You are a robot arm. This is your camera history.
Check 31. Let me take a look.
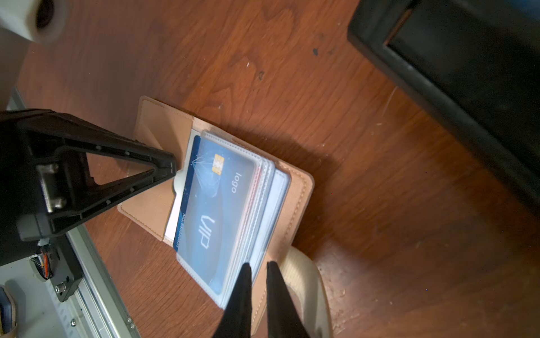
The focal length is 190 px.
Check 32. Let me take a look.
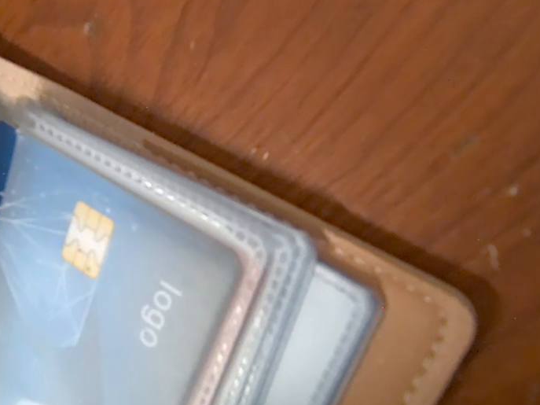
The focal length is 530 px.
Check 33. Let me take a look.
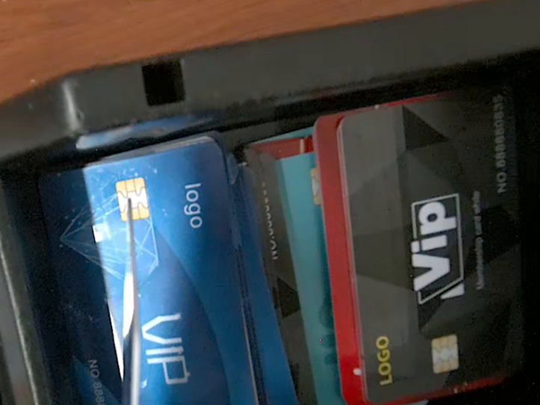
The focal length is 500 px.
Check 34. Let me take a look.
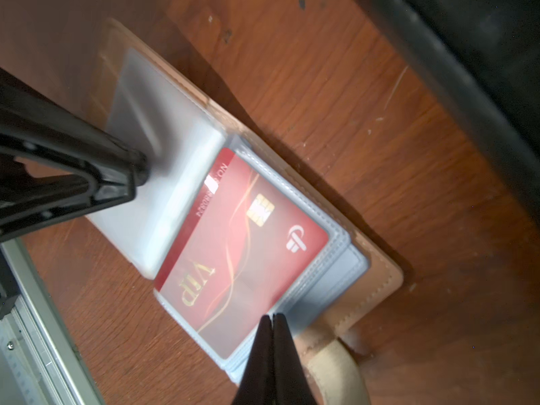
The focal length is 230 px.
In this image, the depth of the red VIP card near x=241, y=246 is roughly 103mm.
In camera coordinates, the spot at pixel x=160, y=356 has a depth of 159mm.
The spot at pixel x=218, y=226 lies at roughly 106mm from the camera.
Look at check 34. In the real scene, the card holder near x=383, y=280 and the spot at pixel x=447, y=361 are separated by 36mm, point to point.
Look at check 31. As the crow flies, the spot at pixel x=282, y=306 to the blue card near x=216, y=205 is 62mm.
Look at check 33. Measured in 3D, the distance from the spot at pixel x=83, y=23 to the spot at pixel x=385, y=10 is 97mm.
